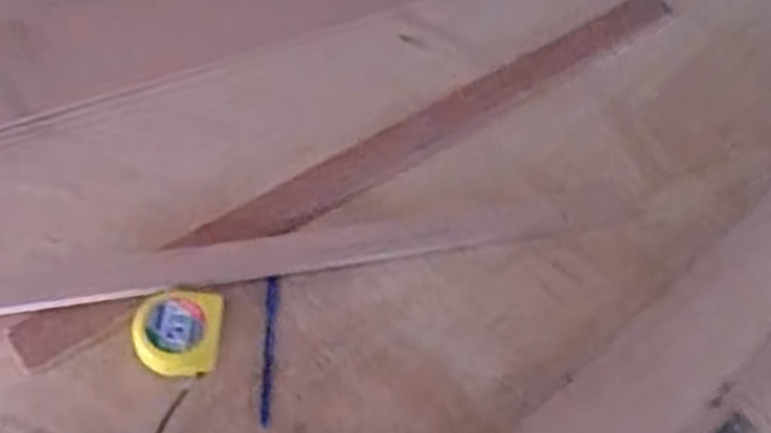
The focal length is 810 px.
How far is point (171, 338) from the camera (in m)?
0.628
